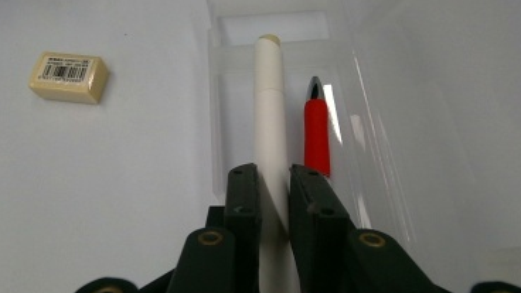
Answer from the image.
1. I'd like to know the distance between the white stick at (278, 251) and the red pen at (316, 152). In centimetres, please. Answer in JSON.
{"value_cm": 6.1}
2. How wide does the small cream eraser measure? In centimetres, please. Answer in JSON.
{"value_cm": 2.3}
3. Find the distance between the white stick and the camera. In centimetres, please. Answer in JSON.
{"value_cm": 8.8}
